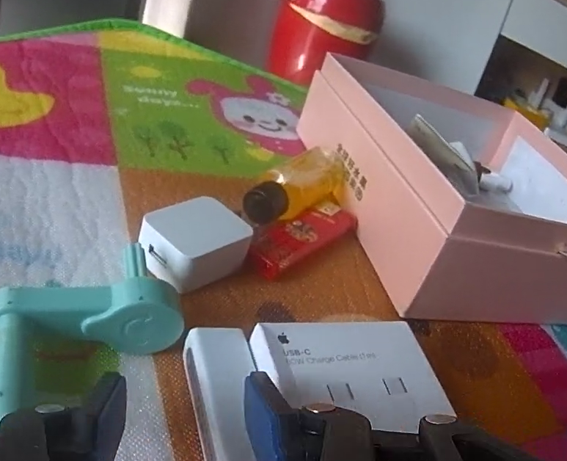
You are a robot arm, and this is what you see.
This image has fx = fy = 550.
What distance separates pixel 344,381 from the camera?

17.3 centimetres

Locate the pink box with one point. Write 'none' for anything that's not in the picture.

461,236

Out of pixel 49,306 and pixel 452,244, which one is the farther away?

pixel 452,244

